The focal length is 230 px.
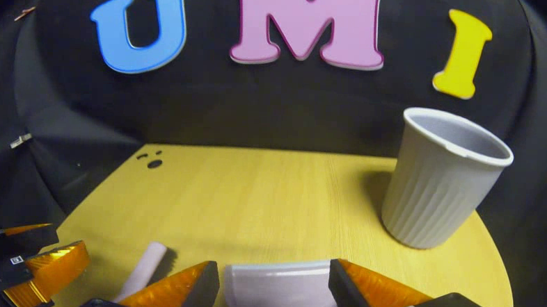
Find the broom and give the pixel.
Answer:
(141, 271)

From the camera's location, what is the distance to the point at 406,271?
0.281m

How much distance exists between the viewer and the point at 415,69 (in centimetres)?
36.7

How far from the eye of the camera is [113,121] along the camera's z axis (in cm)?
54.3

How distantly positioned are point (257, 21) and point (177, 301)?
451mm

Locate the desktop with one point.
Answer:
[256, 194]

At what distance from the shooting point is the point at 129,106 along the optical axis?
513 mm

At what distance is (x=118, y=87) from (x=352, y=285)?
0.653 metres

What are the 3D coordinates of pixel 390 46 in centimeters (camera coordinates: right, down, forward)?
(22.4, -24.3, 34.3)

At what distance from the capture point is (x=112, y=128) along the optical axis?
56.0cm

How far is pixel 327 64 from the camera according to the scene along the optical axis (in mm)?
397

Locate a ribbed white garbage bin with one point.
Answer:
(440, 187)

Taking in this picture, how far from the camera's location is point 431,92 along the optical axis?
0.393m

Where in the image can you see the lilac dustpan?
(280, 294)

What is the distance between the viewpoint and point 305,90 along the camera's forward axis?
1.484 ft

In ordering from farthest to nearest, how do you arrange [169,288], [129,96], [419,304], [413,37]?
[129,96]
[413,37]
[169,288]
[419,304]

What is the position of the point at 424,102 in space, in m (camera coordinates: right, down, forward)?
(0.345, -0.142, 0.416)

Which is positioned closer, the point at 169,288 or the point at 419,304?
the point at 419,304

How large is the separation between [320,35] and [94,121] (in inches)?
26.98

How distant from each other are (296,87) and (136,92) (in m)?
0.406

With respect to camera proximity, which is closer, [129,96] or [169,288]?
[169,288]
